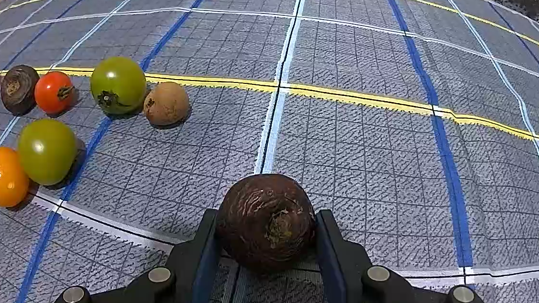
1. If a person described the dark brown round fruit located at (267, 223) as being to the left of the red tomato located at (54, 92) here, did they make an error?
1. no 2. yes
2
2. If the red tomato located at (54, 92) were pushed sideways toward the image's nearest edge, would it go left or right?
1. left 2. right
1
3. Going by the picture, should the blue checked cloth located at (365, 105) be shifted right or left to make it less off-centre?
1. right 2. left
2
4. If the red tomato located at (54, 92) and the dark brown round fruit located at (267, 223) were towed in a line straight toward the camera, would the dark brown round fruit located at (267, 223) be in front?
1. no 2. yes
2
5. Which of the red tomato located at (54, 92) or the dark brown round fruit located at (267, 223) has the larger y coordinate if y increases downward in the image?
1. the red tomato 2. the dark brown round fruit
2
